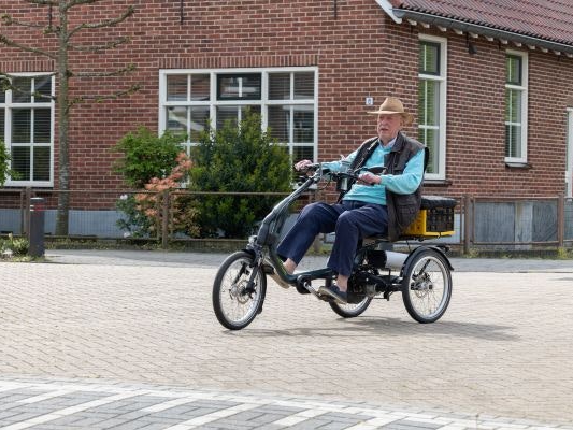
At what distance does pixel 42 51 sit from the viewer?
78.8 feet

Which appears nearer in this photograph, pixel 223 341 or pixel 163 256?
pixel 223 341

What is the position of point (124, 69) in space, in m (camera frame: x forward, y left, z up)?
(23.54, 2.67, 2.40)

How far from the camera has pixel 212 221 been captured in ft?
70.6

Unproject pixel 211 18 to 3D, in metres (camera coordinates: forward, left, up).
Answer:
(23.58, 1.24, 3.23)

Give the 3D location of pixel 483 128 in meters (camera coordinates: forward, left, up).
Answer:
(24.58, -3.38, 1.49)

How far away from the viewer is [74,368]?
8.83 metres

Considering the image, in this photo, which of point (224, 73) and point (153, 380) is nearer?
point (153, 380)

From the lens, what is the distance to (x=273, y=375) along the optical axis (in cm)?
857

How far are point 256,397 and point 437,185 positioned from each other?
16105mm

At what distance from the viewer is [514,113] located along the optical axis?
25789 mm

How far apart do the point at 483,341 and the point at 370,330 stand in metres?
1.01

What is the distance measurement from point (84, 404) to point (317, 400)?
4.03 ft

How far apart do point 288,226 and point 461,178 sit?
350 centimetres

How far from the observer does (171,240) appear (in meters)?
21.6

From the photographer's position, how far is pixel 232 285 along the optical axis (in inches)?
428

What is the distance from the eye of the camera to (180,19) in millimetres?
23794

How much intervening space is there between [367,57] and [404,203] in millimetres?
11227

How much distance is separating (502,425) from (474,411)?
1.62 feet

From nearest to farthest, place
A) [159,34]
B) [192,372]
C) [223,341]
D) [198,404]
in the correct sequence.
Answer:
[198,404] < [192,372] < [223,341] < [159,34]

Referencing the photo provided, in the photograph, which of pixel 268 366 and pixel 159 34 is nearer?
pixel 268 366

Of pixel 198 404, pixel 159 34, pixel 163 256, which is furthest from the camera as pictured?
pixel 159 34

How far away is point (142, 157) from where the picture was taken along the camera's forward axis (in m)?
22.8
